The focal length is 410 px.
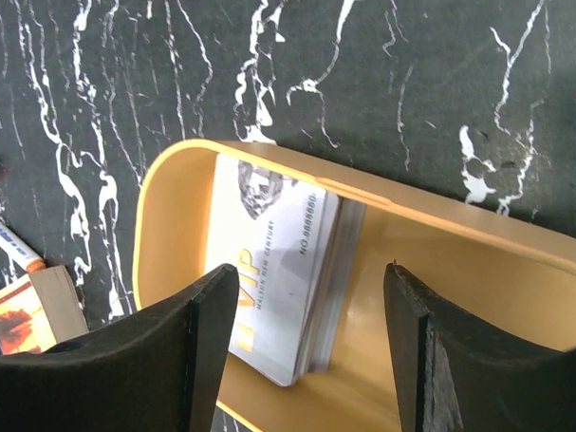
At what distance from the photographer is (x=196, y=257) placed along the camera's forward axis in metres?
0.202

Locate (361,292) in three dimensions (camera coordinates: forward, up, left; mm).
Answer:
(166, -31, -30)

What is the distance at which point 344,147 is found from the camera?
165 mm

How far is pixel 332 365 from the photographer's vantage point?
0.180 metres

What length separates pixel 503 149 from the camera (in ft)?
0.428

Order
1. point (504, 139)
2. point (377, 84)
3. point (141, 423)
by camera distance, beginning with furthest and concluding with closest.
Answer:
point (377, 84) > point (504, 139) > point (141, 423)

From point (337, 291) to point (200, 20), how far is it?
14.3 cm

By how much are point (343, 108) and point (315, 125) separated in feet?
0.049

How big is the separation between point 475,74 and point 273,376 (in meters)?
0.138

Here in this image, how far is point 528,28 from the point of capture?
4.79 inches

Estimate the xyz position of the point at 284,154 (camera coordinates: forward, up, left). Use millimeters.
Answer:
(157, 23, 1)

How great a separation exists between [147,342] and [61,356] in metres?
0.015

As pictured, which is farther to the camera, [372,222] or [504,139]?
[372,222]

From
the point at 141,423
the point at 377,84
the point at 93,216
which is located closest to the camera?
the point at 141,423

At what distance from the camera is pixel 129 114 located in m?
0.244

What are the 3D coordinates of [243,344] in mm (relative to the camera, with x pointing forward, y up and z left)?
(178, -55, 19)

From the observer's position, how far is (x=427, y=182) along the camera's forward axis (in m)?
0.148

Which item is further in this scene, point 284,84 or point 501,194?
point 284,84

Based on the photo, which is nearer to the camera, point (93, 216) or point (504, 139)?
point (504, 139)

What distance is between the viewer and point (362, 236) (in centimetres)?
16.2

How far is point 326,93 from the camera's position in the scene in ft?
0.549

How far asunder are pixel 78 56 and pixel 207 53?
11.2 cm

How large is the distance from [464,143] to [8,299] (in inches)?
13.51
